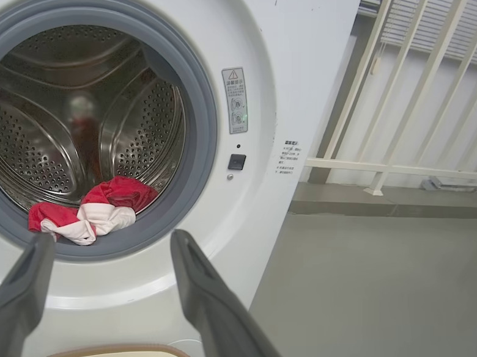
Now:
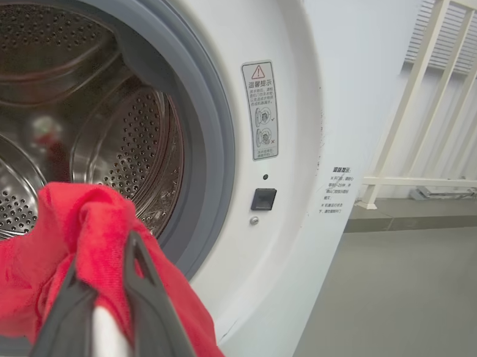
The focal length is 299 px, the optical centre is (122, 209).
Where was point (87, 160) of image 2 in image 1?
[113, 134]
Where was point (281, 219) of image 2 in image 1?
[250, 178]
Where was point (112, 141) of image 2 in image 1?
[133, 119]
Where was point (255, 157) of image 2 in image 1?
[231, 132]
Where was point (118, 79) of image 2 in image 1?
[140, 68]
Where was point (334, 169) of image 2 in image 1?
[286, 142]
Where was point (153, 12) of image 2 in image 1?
[164, 37]
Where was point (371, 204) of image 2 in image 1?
[377, 191]
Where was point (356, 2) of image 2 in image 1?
[299, 29]
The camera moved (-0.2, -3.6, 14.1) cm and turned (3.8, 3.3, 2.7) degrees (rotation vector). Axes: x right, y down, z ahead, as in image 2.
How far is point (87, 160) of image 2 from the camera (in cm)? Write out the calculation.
Same point in image 1: (113, 134)
Lens distortion: small
Corrected for the turn = (113, 134) rotated by (-3.8, -3.3, -2.7) degrees = (93, 155)
Shift in x = 93 - 87 = 6 px, too small to triangulate
Estimated depth ≈ 59.2 cm
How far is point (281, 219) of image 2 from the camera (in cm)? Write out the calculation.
Same point in image 1: (250, 178)
Lens distortion: small
Corrected for the turn = (250, 178) rotated by (-3.8, -3.3, -2.7) degrees = (228, 193)
Shift in x = 228 - 281 = -53 px
Pixels from centre = 228 - 122 = 106 px
Depth = (focal length * move right - pixels from centre * move ahead) / shift = (299 * (-0.2) - 106 * 14.1) / (-53) = (-59.8 - 1494.6) / (-53) = -1554.4 / (-53) = 29.3 cm
